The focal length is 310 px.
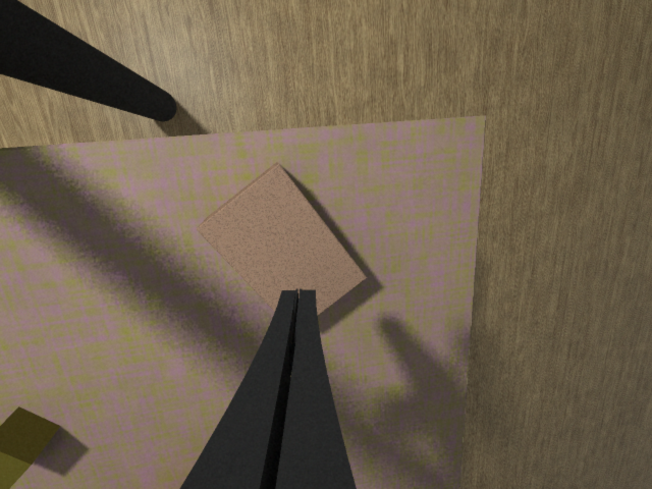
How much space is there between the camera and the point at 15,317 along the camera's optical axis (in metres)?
0.259

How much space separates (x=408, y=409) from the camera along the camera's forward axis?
36.3 centimetres

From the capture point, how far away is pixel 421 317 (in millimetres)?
331

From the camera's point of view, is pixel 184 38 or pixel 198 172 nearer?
pixel 198 172

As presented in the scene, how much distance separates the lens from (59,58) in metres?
0.418

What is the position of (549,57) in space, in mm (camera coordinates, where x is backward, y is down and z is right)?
(-1119, -667, 797)

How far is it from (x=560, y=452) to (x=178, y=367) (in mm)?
2301

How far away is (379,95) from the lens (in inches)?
41.37

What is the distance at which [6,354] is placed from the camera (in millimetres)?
265

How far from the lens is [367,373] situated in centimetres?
33.9

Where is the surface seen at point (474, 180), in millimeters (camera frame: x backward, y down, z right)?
(-299, -61, 141)

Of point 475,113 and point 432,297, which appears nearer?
point 432,297

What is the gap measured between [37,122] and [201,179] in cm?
101.9

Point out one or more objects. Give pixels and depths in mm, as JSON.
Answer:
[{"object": "block", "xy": [21, 443], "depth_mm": 261}, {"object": "box", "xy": [280, 241], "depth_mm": 234}]

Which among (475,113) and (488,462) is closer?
(475,113)

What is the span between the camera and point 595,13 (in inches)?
43.53

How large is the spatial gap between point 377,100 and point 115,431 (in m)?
1.071

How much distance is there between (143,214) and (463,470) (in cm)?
203.2
